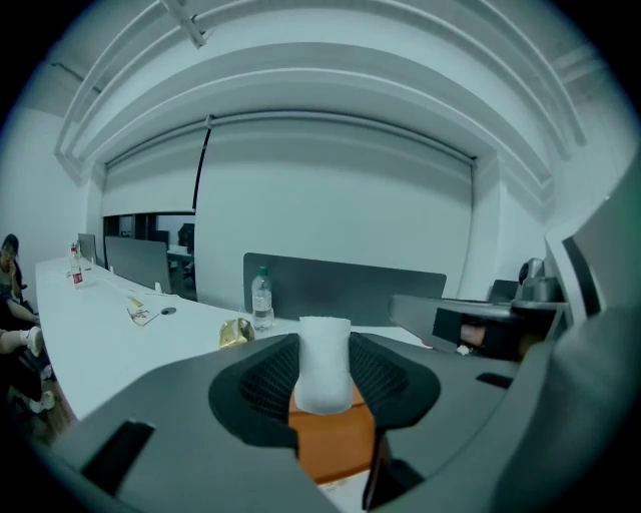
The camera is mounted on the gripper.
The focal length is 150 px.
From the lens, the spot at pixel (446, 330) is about 3.1 inches away.
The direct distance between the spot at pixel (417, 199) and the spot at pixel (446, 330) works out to 35.4 inches.
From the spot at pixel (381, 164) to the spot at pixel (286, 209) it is 22.4 inches.
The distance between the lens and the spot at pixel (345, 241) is 31.1 inches.
